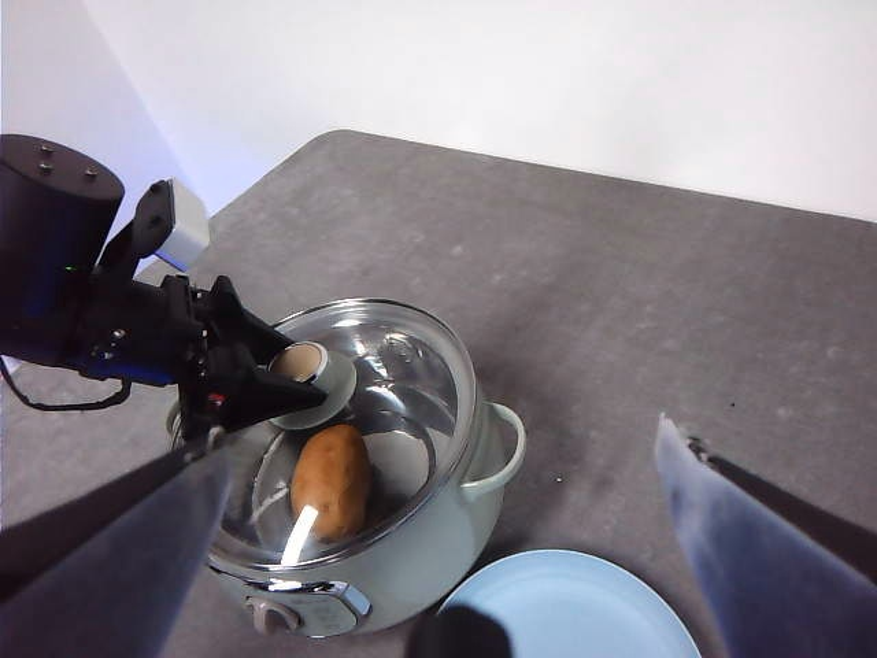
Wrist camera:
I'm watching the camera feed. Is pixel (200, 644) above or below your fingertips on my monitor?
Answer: Below
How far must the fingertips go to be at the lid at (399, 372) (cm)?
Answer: 42.7 centimetres
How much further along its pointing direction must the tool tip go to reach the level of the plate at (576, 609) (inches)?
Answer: 9.3 inches
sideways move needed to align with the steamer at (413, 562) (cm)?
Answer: 2.4 centimetres left
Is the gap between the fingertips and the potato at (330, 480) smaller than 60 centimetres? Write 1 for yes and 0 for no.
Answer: 1
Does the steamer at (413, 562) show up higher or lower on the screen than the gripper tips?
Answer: Lower
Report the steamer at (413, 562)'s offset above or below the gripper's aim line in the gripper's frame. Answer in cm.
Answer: 23.2 centimetres down
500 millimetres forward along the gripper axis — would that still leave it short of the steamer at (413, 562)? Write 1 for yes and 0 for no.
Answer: 0
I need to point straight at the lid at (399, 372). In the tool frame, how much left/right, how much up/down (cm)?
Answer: 4.4 centimetres left, 16.7 centimetres down
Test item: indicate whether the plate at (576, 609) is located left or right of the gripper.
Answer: Right
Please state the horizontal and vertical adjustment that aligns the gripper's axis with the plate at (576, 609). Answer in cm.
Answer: 9.4 centimetres right, 28.8 centimetres down
